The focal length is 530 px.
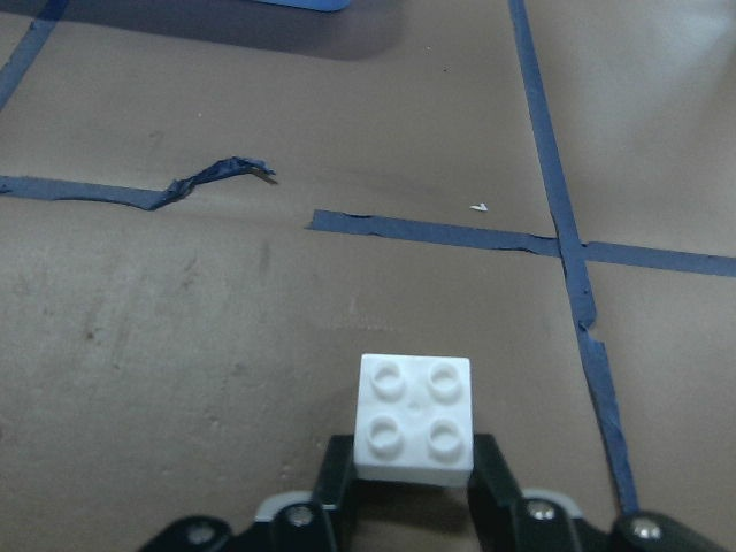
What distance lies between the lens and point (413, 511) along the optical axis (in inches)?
6.04

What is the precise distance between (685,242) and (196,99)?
0.222 metres

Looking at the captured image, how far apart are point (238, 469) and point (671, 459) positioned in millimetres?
137

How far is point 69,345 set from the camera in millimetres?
167

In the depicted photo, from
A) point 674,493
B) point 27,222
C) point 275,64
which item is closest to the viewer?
point 674,493

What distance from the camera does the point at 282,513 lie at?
0.113 meters

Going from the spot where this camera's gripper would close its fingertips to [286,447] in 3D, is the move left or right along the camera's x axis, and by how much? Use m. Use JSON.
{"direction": "left", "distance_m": 0.037}

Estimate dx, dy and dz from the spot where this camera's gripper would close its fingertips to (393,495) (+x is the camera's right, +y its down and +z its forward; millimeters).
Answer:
(-5, 5, -5)

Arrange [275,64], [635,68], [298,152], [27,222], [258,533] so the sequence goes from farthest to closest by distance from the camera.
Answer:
1. [635,68]
2. [275,64]
3. [298,152]
4. [27,222]
5. [258,533]

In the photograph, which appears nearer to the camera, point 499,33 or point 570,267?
point 570,267

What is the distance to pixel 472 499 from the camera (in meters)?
0.151

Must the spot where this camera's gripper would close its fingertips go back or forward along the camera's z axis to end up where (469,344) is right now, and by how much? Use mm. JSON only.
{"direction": "forward", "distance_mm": 27}

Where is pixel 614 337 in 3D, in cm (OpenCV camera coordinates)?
(8.8, 2.4, 19.6)

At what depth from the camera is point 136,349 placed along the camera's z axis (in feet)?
0.555

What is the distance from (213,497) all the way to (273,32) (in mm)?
221

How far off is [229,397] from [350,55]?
0.602ft

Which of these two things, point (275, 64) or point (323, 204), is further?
point (275, 64)

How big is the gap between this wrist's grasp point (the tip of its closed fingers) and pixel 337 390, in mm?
34

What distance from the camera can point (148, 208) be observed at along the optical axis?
19.9 centimetres

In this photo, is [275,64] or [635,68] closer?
[275,64]

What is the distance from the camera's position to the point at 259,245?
19.7 cm

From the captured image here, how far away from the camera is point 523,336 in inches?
7.51

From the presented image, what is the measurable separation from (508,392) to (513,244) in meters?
0.064

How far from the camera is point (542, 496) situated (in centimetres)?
15.9

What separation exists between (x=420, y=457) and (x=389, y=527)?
0.028 metres

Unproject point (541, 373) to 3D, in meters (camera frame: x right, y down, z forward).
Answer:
(0.057, 0.035, 0.183)

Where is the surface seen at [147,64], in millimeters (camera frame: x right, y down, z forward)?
(-105, -96, 244)
